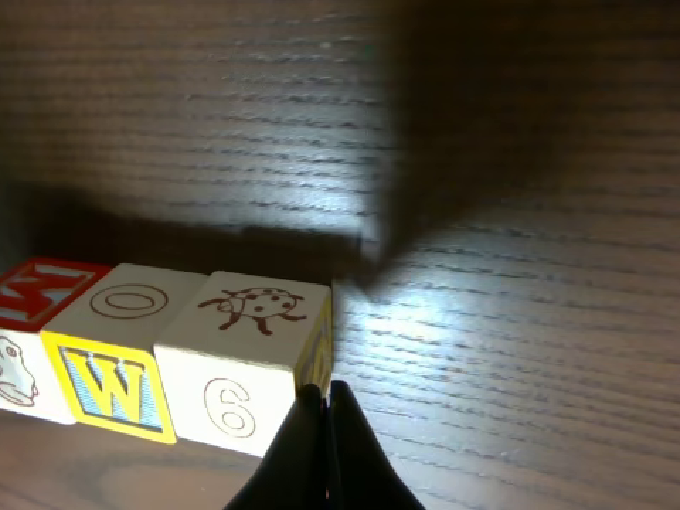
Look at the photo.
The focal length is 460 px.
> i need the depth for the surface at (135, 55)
9.2 centimeters.
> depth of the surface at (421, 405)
12.2 centimeters.
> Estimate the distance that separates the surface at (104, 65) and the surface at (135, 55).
0.8 centimeters.
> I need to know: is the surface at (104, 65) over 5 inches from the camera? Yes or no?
No.
